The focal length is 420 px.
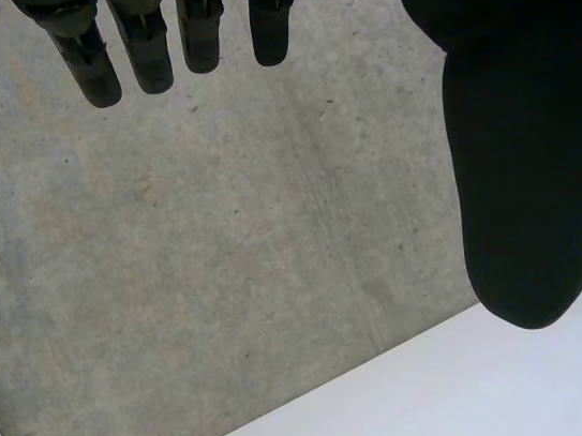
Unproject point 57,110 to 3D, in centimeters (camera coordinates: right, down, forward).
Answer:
(-34.0, -15.6, 60.5)

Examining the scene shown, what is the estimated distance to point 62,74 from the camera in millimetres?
606

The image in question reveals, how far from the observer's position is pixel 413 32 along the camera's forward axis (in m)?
0.725

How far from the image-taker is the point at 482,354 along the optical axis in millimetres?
600

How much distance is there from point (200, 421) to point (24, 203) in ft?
1.383

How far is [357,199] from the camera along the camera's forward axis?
2.307ft

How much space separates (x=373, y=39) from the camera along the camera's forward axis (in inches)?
27.88

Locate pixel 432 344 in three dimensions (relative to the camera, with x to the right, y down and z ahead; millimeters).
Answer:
(227, 203, 675)

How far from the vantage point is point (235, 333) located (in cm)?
66.0

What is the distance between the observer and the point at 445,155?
740mm

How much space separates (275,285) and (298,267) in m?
0.047

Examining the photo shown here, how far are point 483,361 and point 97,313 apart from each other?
0.559 m

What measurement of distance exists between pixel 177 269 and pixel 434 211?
44.2 cm

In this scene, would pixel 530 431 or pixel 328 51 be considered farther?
pixel 328 51

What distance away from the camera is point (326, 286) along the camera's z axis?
69.2cm

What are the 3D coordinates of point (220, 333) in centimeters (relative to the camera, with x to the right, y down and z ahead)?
(-11.1, 18.1, 65.5)

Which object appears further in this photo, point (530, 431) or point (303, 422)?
point (303, 422)

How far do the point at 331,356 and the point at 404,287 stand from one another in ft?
0.558

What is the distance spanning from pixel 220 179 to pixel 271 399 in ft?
1.185

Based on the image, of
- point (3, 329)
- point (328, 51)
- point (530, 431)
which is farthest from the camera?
point (328, 51)

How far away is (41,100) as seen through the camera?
0.600 m

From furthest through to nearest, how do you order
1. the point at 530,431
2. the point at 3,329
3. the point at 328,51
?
the point at 328,51
the point at 3,329
the point at 530,431
